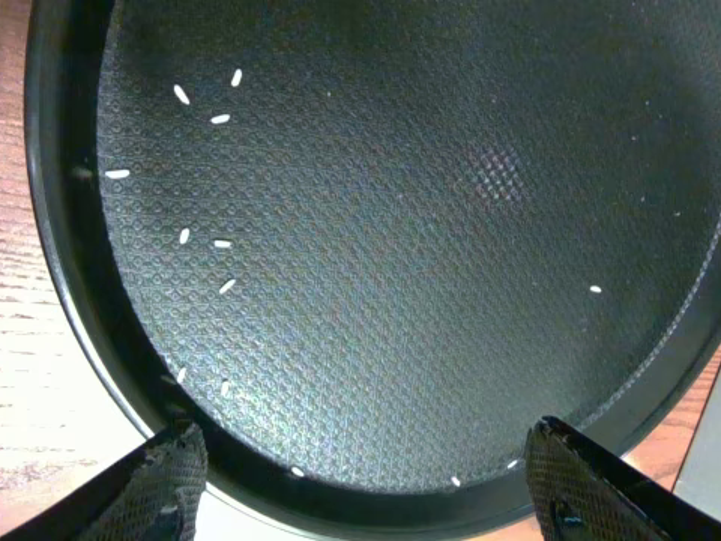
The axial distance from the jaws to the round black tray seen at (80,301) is 0.065 metres.
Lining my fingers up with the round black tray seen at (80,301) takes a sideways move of 0.092 metres to the left.
